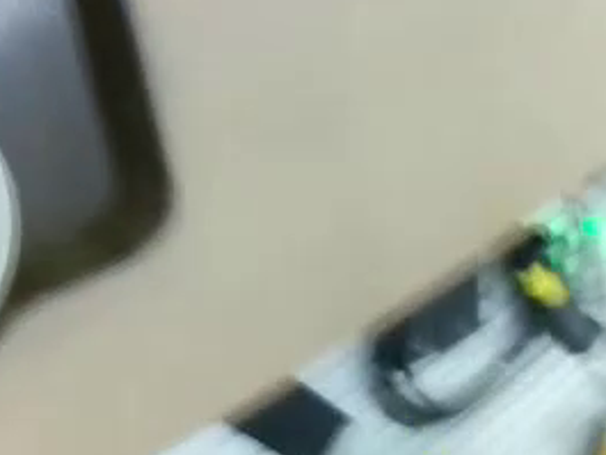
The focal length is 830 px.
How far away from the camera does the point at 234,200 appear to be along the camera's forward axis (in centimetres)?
43.1

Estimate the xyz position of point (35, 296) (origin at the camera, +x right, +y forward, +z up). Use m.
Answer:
(-0.123, 0.368, -0.032)

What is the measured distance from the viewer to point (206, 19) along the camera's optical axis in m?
0.395

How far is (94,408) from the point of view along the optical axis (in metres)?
0.409

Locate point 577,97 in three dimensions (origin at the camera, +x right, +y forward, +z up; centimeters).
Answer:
(21.0, 60.5, 9.9)

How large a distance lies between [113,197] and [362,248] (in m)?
0.171

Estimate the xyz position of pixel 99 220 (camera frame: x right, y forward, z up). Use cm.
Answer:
(-9.6, 38.2, 0.3)

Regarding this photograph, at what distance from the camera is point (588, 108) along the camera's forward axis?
0.618m

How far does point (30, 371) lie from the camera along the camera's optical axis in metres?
0.383

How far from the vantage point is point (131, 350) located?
1.362 ft

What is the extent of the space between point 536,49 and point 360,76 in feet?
0.555

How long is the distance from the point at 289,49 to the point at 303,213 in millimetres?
93

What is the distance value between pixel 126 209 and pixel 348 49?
0.160 metres

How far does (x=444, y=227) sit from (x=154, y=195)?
0.228 metres

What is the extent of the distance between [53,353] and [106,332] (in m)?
0.029

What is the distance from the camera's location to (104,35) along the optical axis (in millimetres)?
361

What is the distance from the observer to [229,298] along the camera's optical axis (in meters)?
0.444

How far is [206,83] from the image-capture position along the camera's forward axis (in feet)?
1.323

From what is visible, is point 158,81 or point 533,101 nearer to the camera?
point 158,81
